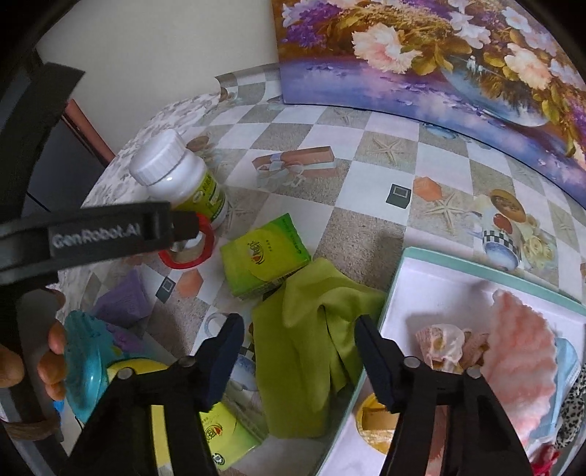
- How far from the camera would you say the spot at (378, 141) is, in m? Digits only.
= 0.222
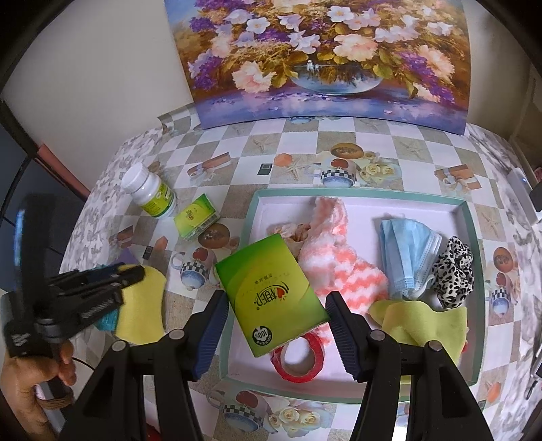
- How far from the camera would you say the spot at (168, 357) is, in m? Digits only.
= 0.061
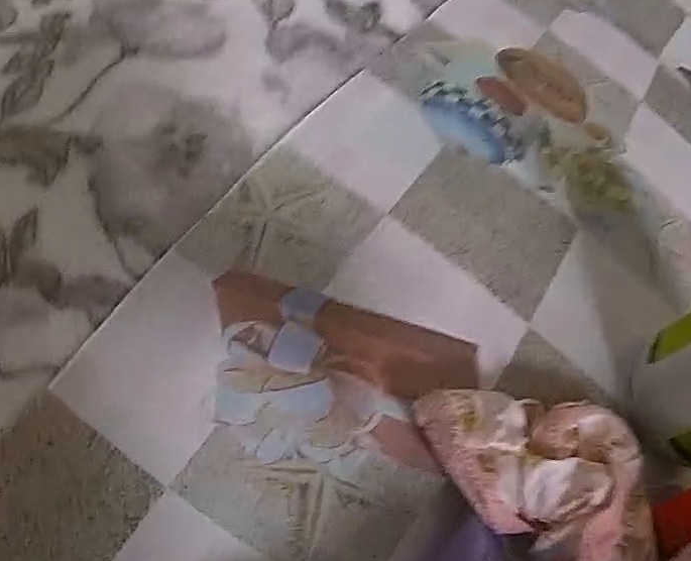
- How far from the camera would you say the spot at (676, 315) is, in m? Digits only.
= 0.252
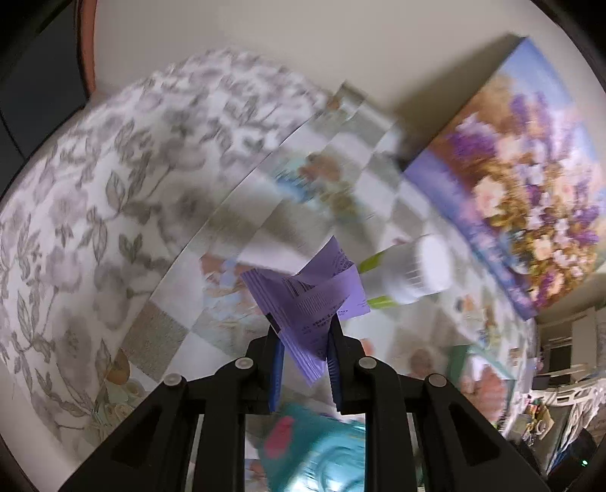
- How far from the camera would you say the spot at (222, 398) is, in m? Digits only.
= 0.057
